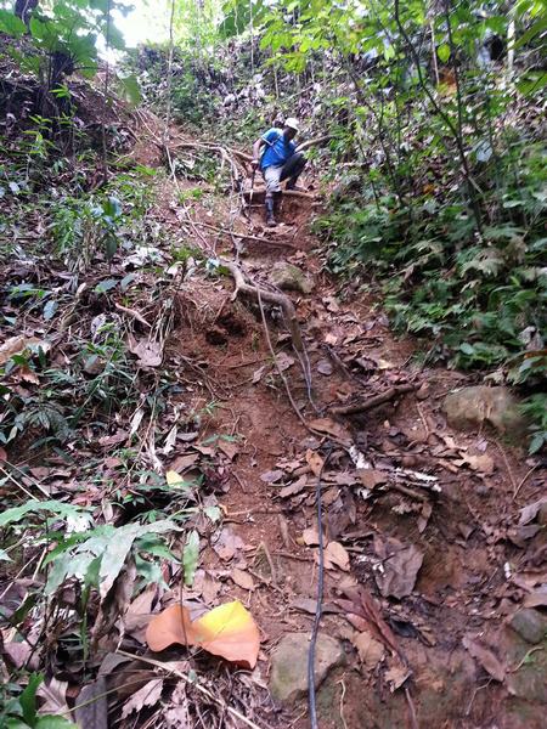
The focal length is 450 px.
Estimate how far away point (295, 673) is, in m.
1.801
